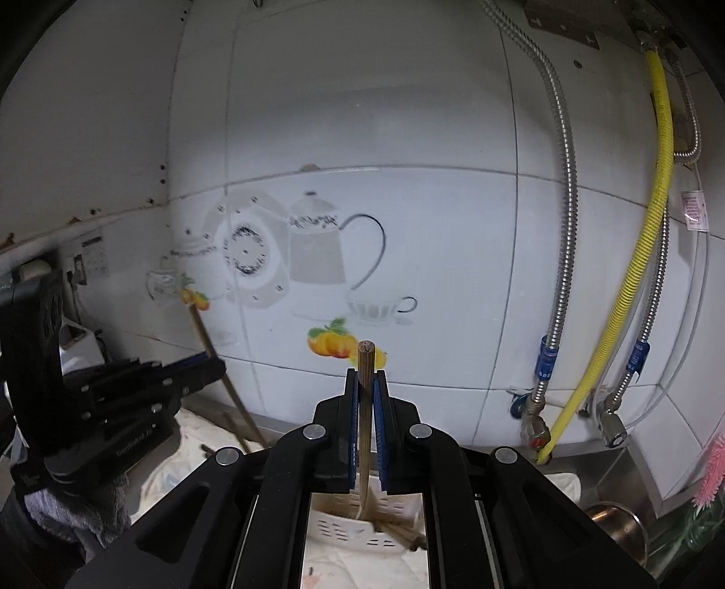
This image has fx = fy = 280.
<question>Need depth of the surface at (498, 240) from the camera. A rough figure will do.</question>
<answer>The camera is 25 centimeters from the surface at (498, 240).</answer>
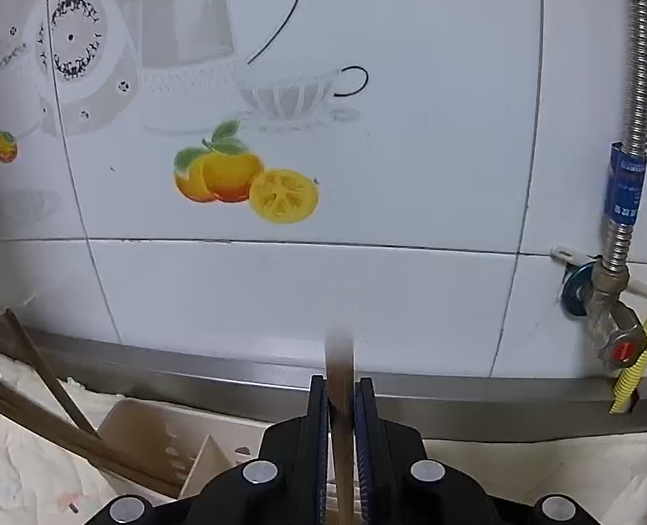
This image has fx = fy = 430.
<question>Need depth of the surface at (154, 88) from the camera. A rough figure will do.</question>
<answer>The camera is 25 centimeters from the surface at (154, 88).</answer>
